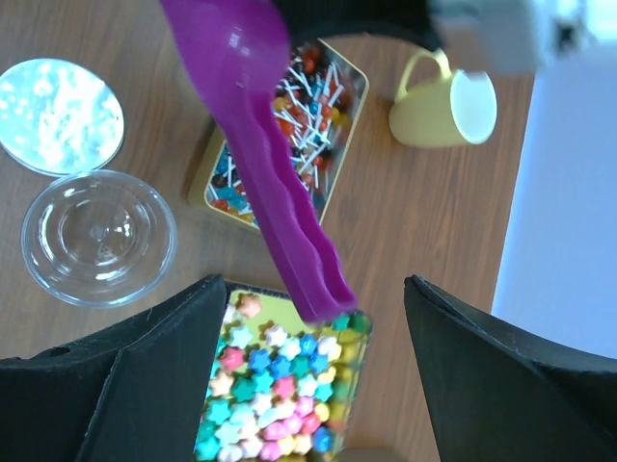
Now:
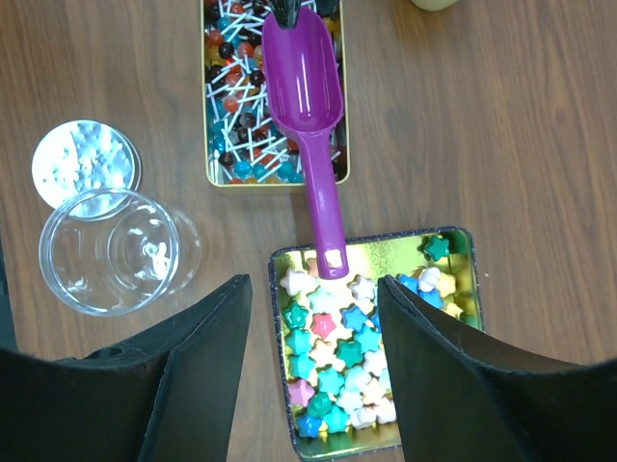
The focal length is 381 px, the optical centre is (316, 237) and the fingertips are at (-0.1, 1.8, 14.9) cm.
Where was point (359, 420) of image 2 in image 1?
[229, 453]
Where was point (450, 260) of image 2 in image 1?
[342, 332]
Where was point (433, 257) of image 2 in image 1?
[334, 327]
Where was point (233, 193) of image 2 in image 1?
[204, 211]
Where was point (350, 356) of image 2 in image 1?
[244, 393]
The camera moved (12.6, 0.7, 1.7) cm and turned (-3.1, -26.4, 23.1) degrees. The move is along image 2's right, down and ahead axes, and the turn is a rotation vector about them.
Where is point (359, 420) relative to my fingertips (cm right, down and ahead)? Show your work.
Match in image 1: (229, 453)
Lens distortion: small
Without the rotation = (229, 453) rotated by (3.1, 26.4, -23.1) degrees = (494, 419)
Disparity in x = 494 - 359 = 135 px
Pixels from centre = 494 - 316 = 178 px
Depth = (focal length · move right - pixels from centre · move ahead) / disparity = (381 · 12.6 - 178 · 1.7) / 135 = (4800.6 - 302.6) / 135 = 4498 / 135 = 33.3 cm
Right of the camera ≈ 3.8 cm
Down from the camera ≈ 16.2 cm
From the fingertips = (right, down, depth) - fingertips = (3.8, 16.2, 33.3) - (-0.1, 1.8, 14.9) = (3.9, 14.4, 18.4) cm
Between the fingers? no
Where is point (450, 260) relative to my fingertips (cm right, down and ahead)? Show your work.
Match in image 1: (342, 332)
Lens distortion: small
Without the rotation = (342, 332) rotated by (3.1, 26.4, -23.1) degrees = (572, 265)
Disparity in x = 572 - 450 = 122 px
Pixels from centre = 572 - 316 = 256 px
Depth = (focal length · move right - pixels from centre · move ahead) / disparity = (381 · 12.6 - 256 · 1.7) / 122 = (4800.6 - 435.2) / 122 = 4365.4 / 122 = 35.8 cm
Right of the camera ≈ 12.7 cm
Down from the camera ≈ 2.2 cm
From the fingertips = (right, down, depth) - fingertips = (12.7, 2.2, 35.8) - (-0.1, 1.8, 14.9) = (12.8, 0.4, 20.9) cm
Between the fingers? no
